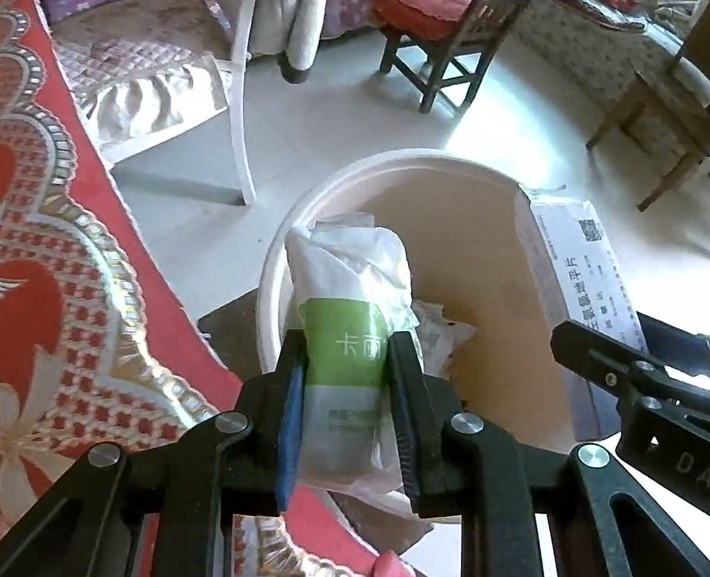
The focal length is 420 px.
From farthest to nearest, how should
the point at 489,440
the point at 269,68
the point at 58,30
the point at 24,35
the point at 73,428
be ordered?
the point at 269,68, the point at 58,30, the point at 24,35, the point at 73,428, the point at 489,440

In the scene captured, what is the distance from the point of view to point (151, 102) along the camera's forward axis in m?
0.614

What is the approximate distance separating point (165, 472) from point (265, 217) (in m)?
1.043

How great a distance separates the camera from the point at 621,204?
4.628 feet

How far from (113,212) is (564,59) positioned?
2.163m

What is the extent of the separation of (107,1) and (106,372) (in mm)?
1054

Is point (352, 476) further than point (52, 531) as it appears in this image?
Yes

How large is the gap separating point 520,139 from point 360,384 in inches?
62.22

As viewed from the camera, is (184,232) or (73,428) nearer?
(73,428)

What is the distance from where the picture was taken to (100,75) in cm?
57.9

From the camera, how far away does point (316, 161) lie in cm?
117.6

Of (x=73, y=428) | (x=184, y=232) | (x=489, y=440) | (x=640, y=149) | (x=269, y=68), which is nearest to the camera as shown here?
(x=489, y=440)

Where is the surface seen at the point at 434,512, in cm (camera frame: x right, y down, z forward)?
(1.4, 4.0, 6.7)

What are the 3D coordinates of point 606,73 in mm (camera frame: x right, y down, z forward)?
(1203, -978, 1541)

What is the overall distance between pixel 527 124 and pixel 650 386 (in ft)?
5.386

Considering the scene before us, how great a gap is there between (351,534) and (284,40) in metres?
0.762

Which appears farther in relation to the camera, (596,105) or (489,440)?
(596,105)

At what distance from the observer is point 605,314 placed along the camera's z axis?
163 mm

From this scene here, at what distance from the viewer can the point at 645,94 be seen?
3.789 feet

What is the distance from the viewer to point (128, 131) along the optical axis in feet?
2.005

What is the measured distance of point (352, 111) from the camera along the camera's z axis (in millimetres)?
1294

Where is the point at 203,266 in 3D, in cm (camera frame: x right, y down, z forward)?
(-36.7, -4.9, 97.7)

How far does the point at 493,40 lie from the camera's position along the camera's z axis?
118.6 cm
